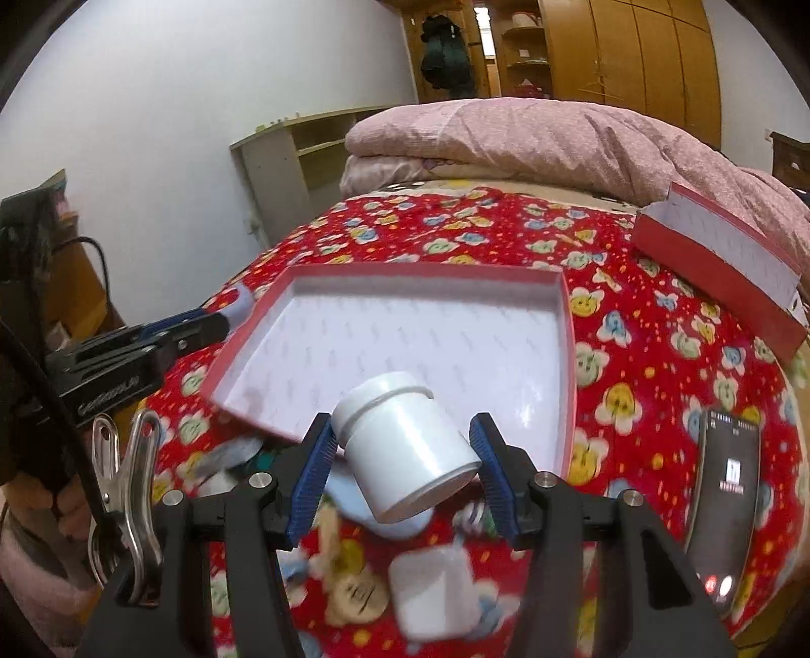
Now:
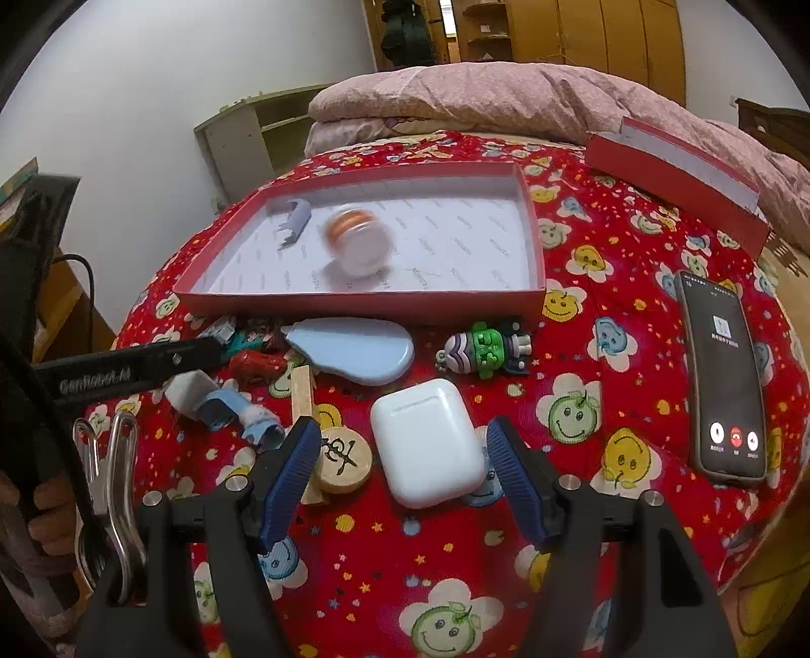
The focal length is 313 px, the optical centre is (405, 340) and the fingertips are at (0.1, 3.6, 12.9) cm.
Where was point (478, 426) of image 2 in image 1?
[478, 579]
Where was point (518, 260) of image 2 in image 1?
[549, 403]
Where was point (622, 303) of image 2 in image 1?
[642, 458]
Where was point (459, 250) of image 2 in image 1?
[492, 386]
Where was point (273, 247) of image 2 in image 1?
[300, 343]
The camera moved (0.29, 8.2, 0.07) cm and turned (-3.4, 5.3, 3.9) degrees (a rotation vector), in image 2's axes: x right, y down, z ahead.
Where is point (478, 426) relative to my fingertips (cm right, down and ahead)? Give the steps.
Match in image 1: (478, 579)
Lens distortion: too large to triangulate
Depth ≈ 14.3 cm
Right of the camera ≈ 3.5 cm
Down from the camera ≈ 4.1 cm
From the fingertips = (right, down, depth) − fingertips = (3.5, 4.1, 14.3) − (0.1, 3.6, 12.9) = (3.4, 0.5, 1.4) cm
Between the fingers? maybe
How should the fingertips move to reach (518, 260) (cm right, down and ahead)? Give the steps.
Match in image 1: (549, 403)
Lens distortion: too large to triangulate
Depth ≈ 20.3 cm
Right of the camera ≈ 7.9 cm
Down from the camera ≈ -5.5 cm
From the fingertips = (right, down, depth) − fingertips = (7.9, -5.5, 20.3) − (0.1, 3.6, 12.9) = (7.8, -9.1, 7.4) cm
Between the fingers? no
